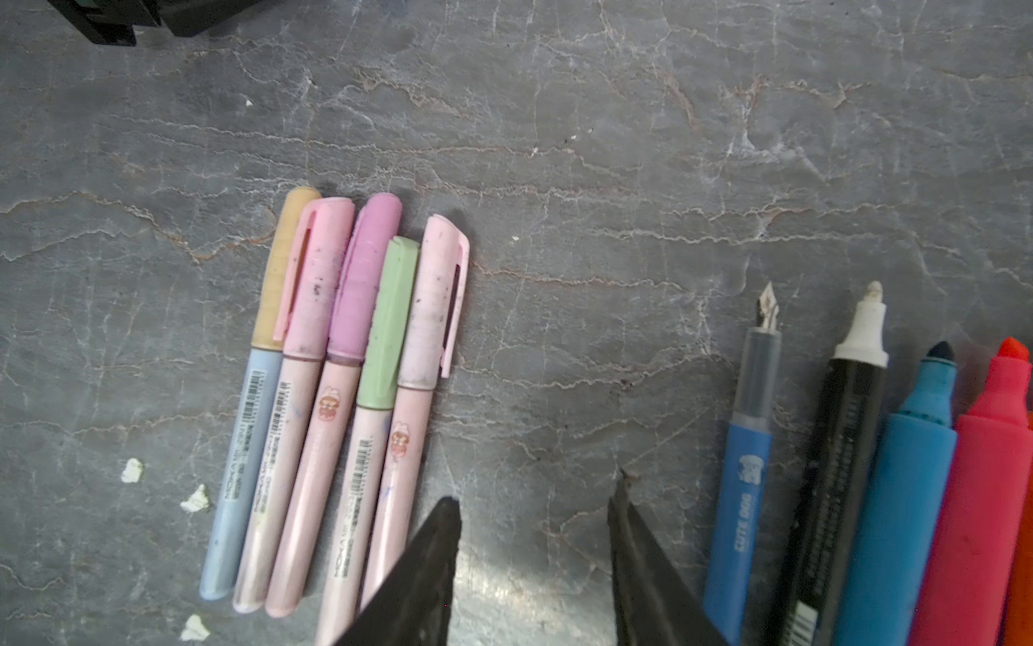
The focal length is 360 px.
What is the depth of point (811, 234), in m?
0.13
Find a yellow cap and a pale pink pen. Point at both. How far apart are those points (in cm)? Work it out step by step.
Yellow cap: at (303, 194), depth ~ 13.8 cm
Pale pink pen: at (378, 220), depth ~ 13.6 cm
Difference across the image ~ 3.2 cm
Depth difference = 13.8 - 13.6 = 0.2 cm
Total distance = sqrt(difference across the image**2 + depth difference**2) = sqrt(3.2**2 + 0.2**2) = 3.2 cm
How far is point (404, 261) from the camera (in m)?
0.13
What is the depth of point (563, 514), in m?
0.12
